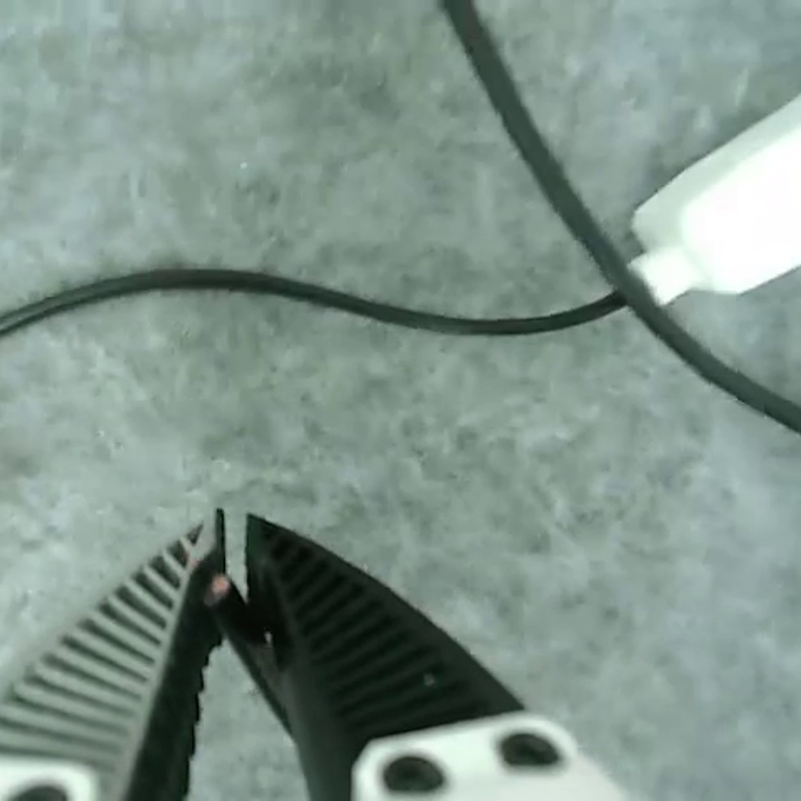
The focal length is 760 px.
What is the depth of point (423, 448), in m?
0.129
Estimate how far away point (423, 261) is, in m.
0.120
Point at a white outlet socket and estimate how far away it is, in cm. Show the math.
Location: (751, 201)
Edge pixels: (722, 146), (799, 266)
Size in pixels = √((799 − 722)² + (266 − 146)²) = 143 px
Actual size ≈ 2.3 cm
Depth = focal length × actual size / size in pixels = 760 × 2.3 / 143 = 12.2 cm
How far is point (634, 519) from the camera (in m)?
0.137
